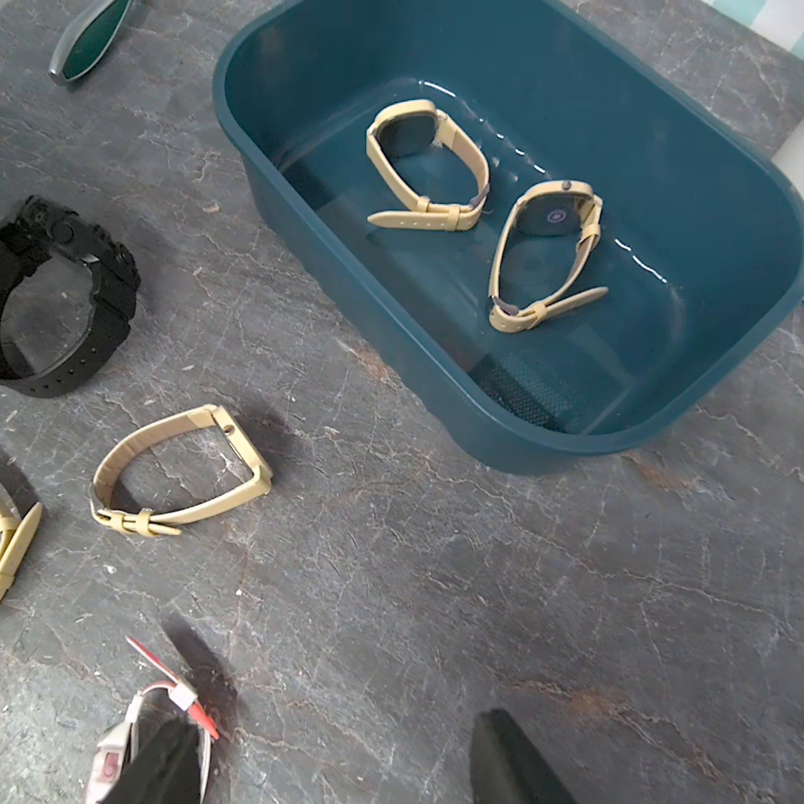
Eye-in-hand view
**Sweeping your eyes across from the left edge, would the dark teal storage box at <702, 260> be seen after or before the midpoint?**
after

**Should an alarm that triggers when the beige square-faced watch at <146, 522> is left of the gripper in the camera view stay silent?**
no

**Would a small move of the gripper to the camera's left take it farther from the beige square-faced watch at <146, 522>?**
no

